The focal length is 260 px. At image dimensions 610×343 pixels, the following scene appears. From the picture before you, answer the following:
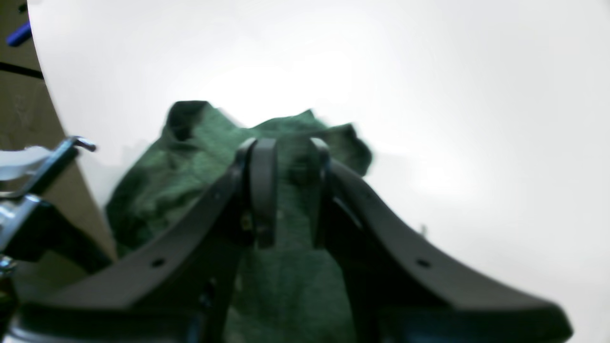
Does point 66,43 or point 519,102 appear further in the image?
point 66,43

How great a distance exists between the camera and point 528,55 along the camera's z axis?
0.515ft

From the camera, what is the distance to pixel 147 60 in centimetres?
21.7

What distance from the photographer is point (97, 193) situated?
0.239m

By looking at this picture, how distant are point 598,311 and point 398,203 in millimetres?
131

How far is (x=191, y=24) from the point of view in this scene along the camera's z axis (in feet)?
0.672

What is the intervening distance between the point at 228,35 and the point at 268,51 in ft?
0.116

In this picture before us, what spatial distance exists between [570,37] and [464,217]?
0.123 m

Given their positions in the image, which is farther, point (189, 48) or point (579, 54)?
point (189, 48)

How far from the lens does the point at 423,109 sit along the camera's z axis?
171mm

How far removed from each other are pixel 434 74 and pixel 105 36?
0.270 m

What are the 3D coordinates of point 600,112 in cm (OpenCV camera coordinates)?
(17.3, -3.5, 14.9)

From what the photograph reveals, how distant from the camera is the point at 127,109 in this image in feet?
0.737

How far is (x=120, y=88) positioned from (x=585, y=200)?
0.346 m

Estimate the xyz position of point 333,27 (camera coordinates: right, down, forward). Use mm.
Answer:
(20, -101, 182)

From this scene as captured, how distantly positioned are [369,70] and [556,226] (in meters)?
0.151

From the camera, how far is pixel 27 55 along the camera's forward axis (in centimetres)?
120.8

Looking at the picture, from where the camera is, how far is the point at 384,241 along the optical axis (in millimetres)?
62

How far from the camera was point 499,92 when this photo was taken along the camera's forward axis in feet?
0.529

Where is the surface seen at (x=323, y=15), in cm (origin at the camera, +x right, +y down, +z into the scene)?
(1.3, -11.0, 18.3)
